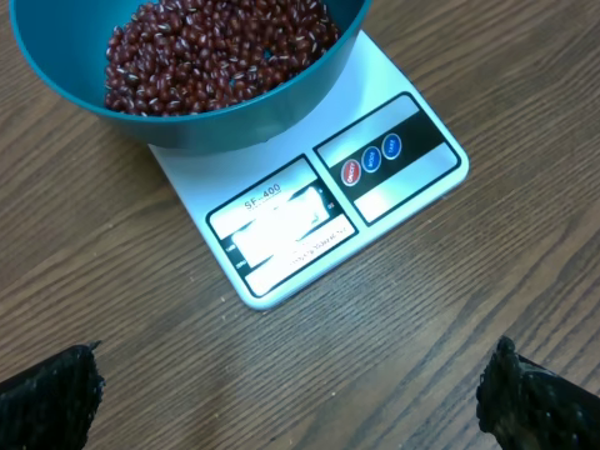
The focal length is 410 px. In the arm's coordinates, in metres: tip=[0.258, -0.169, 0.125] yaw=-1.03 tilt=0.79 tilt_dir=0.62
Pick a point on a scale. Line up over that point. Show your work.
Scale: pixel (294, 199)
Where the gripper would land: (316, 368)
Gap right in the picture ≈ -0.010 m
Gap up in the picture ≈ 0.090 m
Picture right, in the arm's axes = (cos(yaw), sin(yaw)) = (cos(-1.03), sin(-1.03)) = (0.515, -0.857)
Picture up, in the arm's axes = (-sin(yaw), cos(yaw)) = (0.857, 0.515)
Move = gap right × picture right + gap up × picture up = -0.010 × (0.515, -0.857) + 0.090 × (0.857, 0.515) = (0.072, 0.055) m
New position = tip + move = (0.258, -0.169) + (0.072, 0.055) = (0.330, -0.114) m
Distance to move = √(0.072² + 0.055²) = 0.091 m
Lined up to begin with (within 0.02 m)? 0.091 ≥ 0.02, so no
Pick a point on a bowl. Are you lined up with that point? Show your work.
Bowl: pixel (61, 26)
Where the gripper would land: (316, 368)
Gap right in the picture ≈ -0.121 m
Gap up in the picture ≈ 0.159 m
Picture right, in the arm's axes = (cos(yaw), sin(yaw)) = (cos(-1.03), sin(-1.03)) = (0.515, -0.857)
Picture up, in the arm's axes = (-sin(yaw), cos(yaw)) = (0.857, 0.515)
Move = gap right × picture right + gap up × picture up = -0.121 × (0.515, -0.857) + 0.159 × (0.857, 0.515) = (0.074, 0.186) m
New position = tip + move = (0.258, -0.169) + (0.074, 0.186) = (0.332, 0.017) m
Distance to move = √(0.074² + 0.186²) = 0.200 m
Lined up (within 0.02 m)? 0.200 ≥ 0.02, so no
